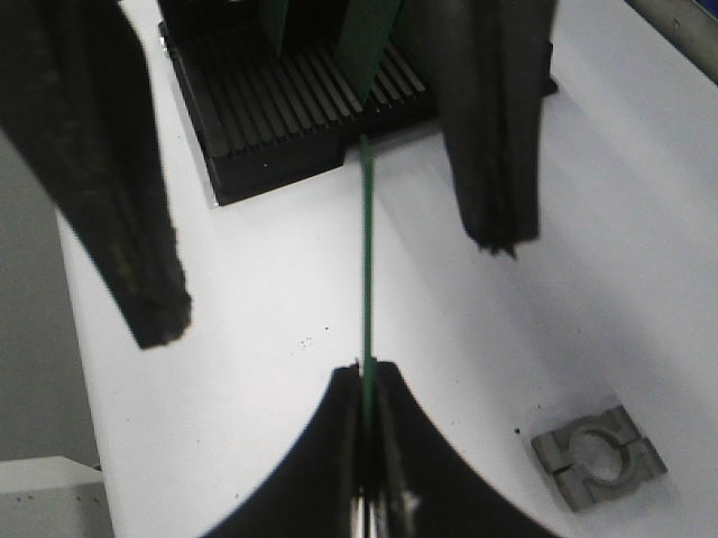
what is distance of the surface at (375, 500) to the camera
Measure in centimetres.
10.4 cm.
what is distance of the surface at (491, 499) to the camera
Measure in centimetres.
6.8 cm.
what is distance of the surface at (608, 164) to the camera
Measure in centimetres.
39.1 cm.
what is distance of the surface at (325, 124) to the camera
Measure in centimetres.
37.5 cm.
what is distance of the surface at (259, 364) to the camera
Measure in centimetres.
32.6 cm.
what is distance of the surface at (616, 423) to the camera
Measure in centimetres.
29.1 cm.
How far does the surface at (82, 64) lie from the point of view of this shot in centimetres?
8.2 cm.
